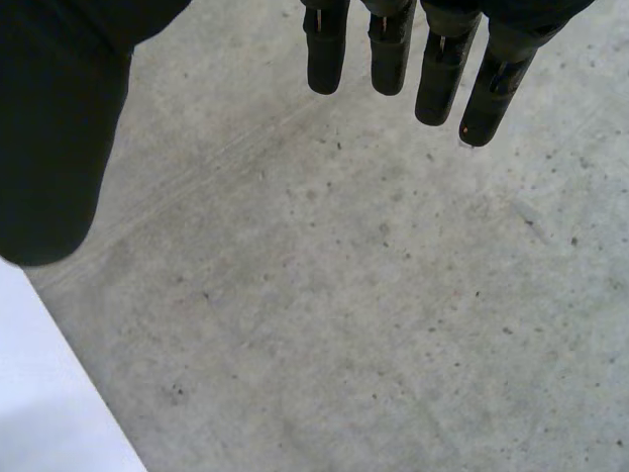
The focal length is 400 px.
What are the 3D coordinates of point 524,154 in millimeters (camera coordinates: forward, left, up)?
(548, -290, 113)

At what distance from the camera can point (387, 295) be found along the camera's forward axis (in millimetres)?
506

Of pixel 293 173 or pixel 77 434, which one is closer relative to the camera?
pixel 77 434

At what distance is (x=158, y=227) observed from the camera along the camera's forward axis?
1.690 ft

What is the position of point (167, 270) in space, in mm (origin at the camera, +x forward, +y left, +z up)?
(505, 188, -44)

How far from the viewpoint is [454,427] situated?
18.84 inches

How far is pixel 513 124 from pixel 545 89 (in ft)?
0.25

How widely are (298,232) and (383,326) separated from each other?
16.0 cm

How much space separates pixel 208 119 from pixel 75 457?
0.41 metres

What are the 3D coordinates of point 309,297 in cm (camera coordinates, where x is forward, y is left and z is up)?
(50.3, 0.6, -7.8)

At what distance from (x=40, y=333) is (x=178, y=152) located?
0.27m

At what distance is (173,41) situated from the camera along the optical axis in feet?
1.86

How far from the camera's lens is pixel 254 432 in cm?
47.1

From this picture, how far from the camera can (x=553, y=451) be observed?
0.48 metres

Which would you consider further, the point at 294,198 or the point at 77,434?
the point at 294,198

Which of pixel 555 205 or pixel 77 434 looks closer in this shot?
pixel 77 434

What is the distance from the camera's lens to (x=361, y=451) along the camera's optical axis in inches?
18.52

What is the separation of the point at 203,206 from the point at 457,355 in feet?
1.23

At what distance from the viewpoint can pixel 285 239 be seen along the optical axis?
1.695 feet

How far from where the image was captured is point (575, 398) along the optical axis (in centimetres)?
48.8

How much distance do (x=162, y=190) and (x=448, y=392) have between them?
0.45m
